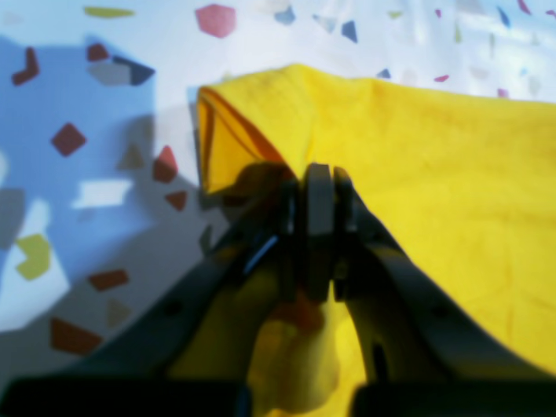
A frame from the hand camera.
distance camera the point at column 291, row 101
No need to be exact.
11 cm
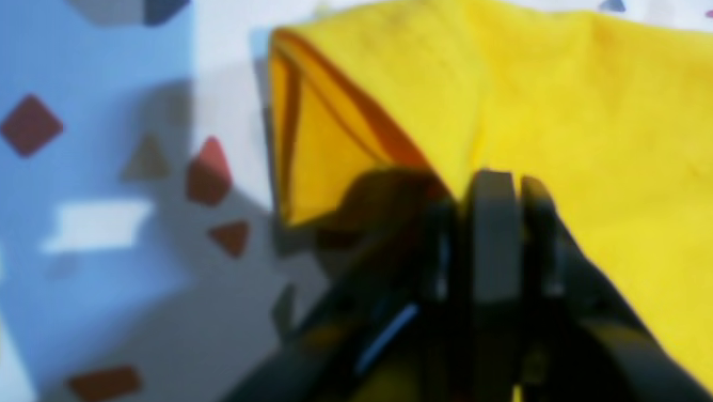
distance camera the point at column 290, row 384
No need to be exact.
7 cm
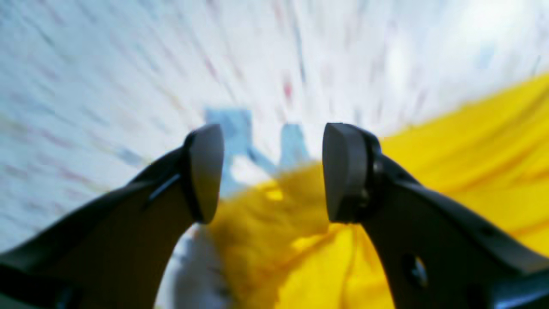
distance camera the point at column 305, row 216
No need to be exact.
19 cm
